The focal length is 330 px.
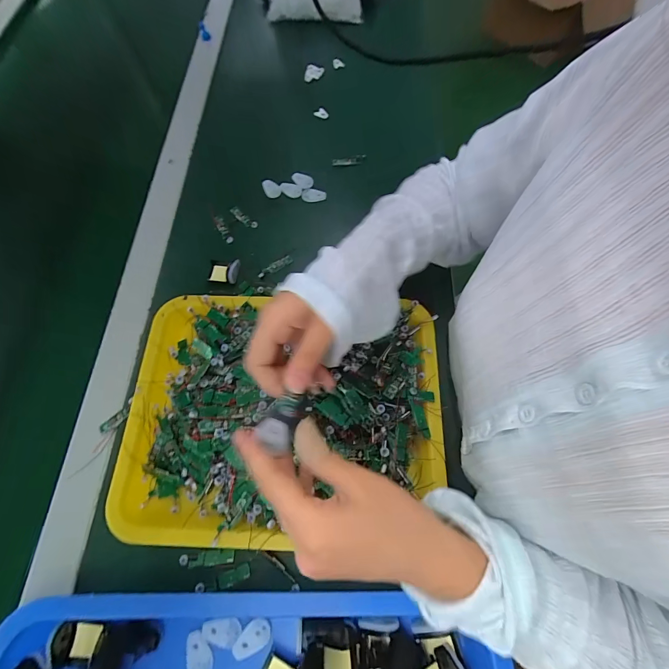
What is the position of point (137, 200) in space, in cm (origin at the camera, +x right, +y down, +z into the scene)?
(-71.1, -48.3, 119.9)

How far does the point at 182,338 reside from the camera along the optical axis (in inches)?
15.95

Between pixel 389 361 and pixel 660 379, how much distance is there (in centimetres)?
23.6

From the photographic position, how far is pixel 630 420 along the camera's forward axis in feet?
0.547

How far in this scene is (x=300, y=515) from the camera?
0.183 m

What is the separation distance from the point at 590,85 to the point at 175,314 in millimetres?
422

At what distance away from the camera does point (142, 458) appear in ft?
1.141

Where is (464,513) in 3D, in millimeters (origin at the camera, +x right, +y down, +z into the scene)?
(91, 125, 233)

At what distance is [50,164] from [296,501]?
134.5 centimetres

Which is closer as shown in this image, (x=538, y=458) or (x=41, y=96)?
(x=538, y=458)

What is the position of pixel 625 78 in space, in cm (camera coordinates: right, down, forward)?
(16.2, -14.2, 18.5)

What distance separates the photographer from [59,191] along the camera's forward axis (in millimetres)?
1107

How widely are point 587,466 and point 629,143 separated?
18.0cm

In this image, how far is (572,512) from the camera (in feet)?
0.634

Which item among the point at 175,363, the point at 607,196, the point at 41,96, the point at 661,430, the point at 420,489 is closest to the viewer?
the point at 661,430

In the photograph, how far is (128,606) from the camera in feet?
0.946

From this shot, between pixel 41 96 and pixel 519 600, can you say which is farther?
pixel 41 96

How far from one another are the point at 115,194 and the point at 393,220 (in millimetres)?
1256

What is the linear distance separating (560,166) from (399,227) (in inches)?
4.46

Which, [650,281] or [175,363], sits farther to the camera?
[175,363]

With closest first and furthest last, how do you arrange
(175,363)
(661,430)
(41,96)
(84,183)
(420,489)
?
1. (661,430)
2. (420,489)
3. (175,363)
4. (41,96)
5. (84,183)

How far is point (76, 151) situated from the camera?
3.318 ft

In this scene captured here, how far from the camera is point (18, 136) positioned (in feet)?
3.045
